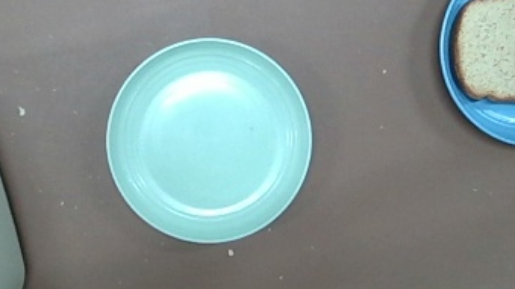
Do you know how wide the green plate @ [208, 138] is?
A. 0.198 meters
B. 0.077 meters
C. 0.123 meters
A
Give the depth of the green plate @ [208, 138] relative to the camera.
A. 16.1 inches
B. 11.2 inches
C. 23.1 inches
C
